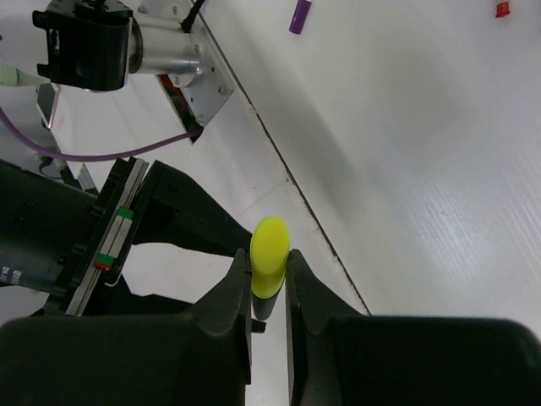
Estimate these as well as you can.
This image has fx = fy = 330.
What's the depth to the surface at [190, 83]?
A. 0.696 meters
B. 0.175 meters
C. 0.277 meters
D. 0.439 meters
D. 0.439 meters
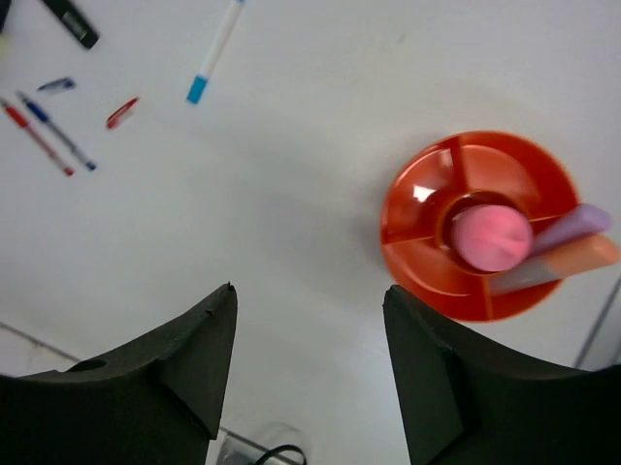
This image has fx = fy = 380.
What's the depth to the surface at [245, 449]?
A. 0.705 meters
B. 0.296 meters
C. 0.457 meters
C. 0.457 meters
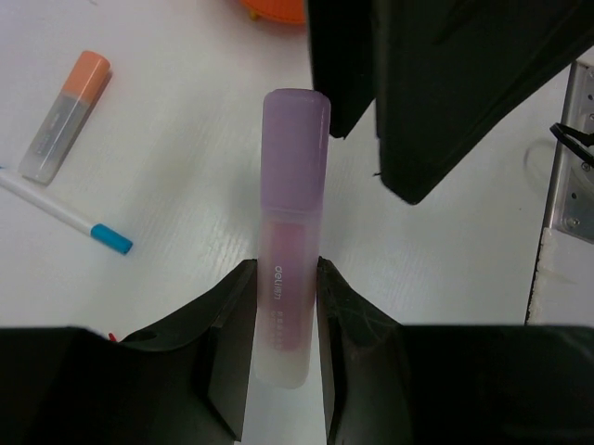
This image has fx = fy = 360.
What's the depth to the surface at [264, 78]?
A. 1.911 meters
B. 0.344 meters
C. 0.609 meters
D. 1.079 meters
B. 0.344 meters
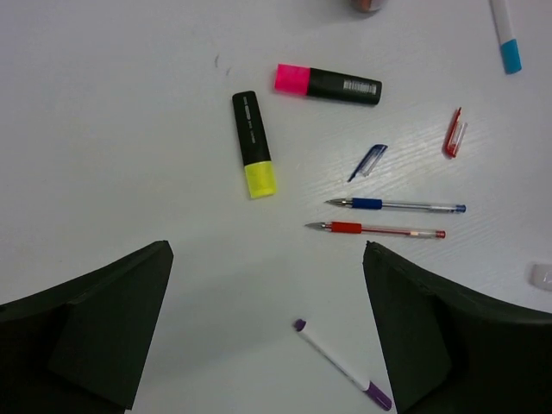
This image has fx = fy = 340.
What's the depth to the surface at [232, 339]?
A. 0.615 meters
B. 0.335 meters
B. 0.335 meters
